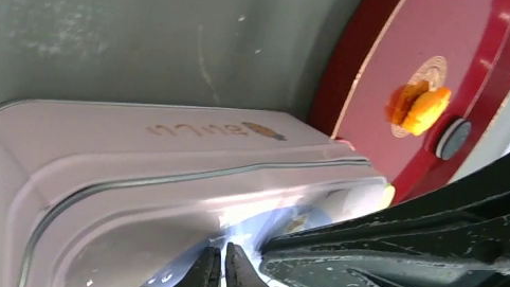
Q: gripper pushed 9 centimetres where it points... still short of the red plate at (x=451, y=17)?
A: Yes.
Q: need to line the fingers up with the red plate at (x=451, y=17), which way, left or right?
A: Easy: right.
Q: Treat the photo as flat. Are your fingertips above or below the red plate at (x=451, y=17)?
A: The fingertips appear below the red plate at (x=451, y=17) in the photo.
